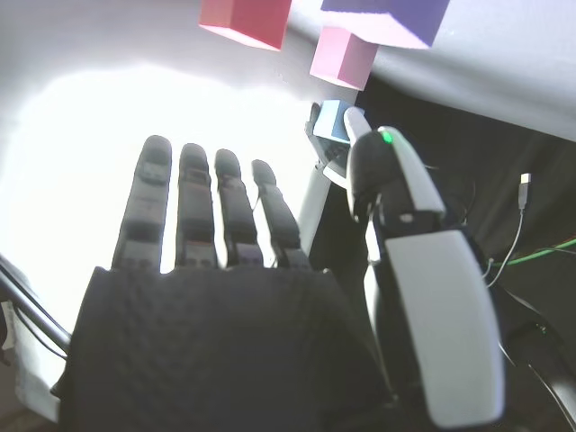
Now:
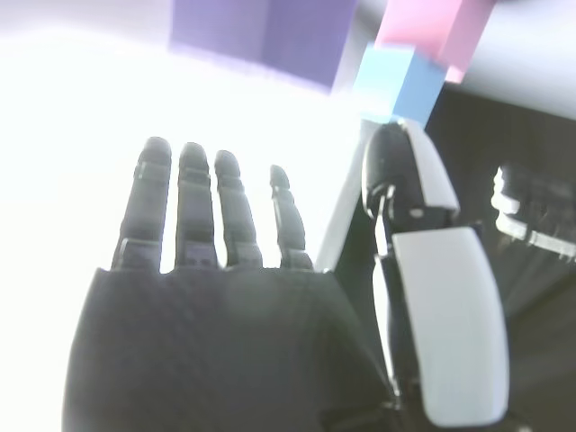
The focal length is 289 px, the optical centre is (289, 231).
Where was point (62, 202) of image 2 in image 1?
[118, 166]
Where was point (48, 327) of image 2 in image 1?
[99, 251]
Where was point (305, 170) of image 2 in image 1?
[282, 159]
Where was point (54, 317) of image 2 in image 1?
[104, 245]
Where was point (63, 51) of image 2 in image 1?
[127, 77]
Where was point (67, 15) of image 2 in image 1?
[130, 57]
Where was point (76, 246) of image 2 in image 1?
[123, 196]
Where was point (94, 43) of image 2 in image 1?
[144, 72]
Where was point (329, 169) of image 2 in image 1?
[302, 160]
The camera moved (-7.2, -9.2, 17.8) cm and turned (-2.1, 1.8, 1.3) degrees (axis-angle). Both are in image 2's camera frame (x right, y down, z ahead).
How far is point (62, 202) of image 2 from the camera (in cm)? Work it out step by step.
Match in image 1: (118, 166)
Lens distortion: too large to triangulate
Depth by eye ~ 29.1 cm
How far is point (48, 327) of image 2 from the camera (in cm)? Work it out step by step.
Match in image 1: (99, 251)
Lens distortion: too large to triangulate
Depth by eye ~ 34.0 cm
